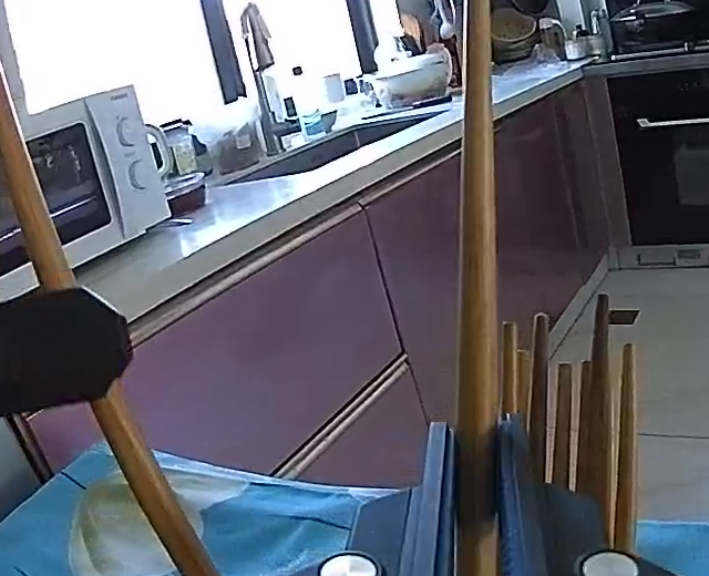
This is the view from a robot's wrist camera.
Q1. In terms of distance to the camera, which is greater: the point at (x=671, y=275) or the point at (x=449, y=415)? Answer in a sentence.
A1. The point at (x=671, y=275) is the more distant one.

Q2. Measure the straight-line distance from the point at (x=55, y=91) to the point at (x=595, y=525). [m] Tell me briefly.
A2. ~1.61 metres

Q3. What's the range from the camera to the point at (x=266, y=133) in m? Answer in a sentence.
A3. The point at (x=266, y=133) sits about 1.70 metres away.

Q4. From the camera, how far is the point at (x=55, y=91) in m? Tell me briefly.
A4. Close to 1.44 metres.

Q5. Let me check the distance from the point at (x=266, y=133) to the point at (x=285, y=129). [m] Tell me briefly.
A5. About 0.07 metres, straight-line.

